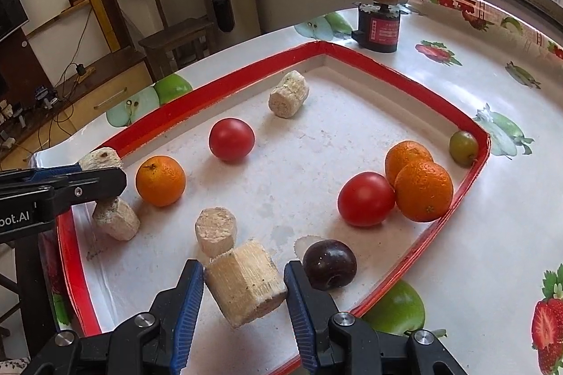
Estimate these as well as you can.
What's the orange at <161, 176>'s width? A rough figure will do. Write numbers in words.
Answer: three centimetres
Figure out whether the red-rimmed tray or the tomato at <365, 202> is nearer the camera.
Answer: the tomato
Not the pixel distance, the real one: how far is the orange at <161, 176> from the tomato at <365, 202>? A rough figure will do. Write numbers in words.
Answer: twelve centimetres
